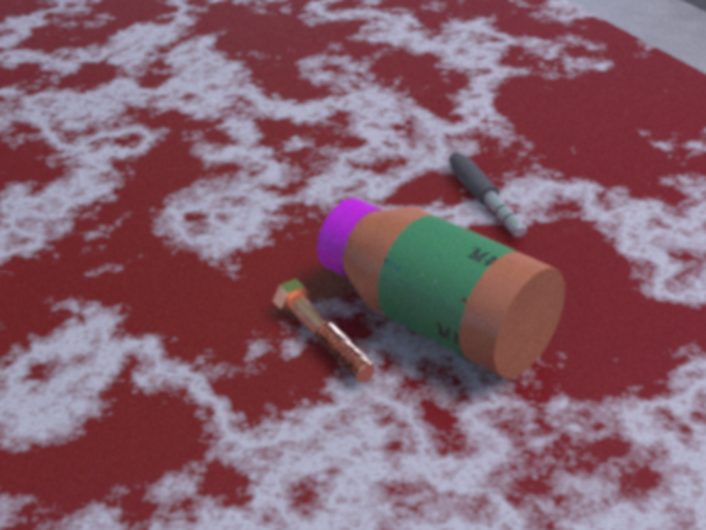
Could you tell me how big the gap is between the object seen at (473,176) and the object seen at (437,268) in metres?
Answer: about 0.043 m
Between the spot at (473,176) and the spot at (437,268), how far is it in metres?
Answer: about 0.113 m
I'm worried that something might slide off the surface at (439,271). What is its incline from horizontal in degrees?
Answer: about 39 degrees
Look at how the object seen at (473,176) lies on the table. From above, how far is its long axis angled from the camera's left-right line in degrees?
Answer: about 70 degrees
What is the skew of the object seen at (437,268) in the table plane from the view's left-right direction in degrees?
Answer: about 42 degrees
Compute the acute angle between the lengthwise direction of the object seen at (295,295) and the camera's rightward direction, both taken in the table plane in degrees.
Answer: about 58 degrees
